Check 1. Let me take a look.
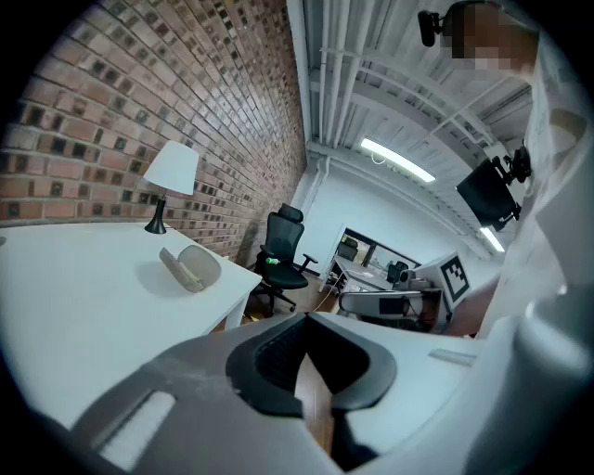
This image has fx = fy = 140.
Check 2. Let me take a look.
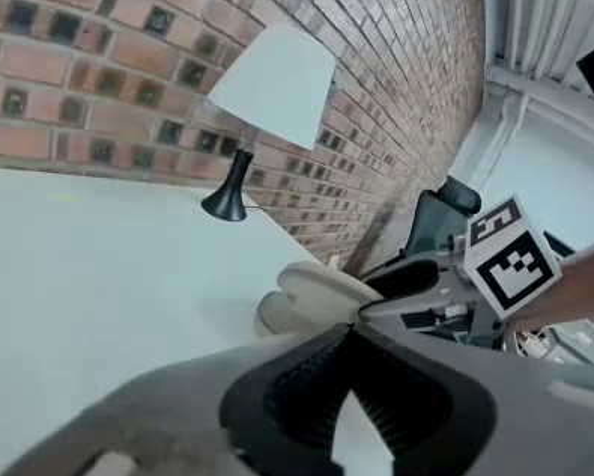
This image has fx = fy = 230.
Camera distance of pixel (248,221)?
Approx. 0.49 meters.

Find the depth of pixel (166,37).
Approx. 0.28 meters.

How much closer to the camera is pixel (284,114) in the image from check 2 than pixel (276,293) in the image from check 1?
1.30 meters.

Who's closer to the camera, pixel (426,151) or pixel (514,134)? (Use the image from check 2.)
Pixel (426,151).

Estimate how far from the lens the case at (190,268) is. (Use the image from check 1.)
Approx. 0.33 meters.

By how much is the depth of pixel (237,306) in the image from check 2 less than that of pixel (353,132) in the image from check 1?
1.84 meters.

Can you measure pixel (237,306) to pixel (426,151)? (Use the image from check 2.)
Approx. 1.65 meters.

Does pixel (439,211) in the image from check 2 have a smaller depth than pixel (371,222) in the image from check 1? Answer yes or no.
Yes.

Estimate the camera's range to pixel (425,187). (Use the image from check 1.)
Approx. 2.52 meters.

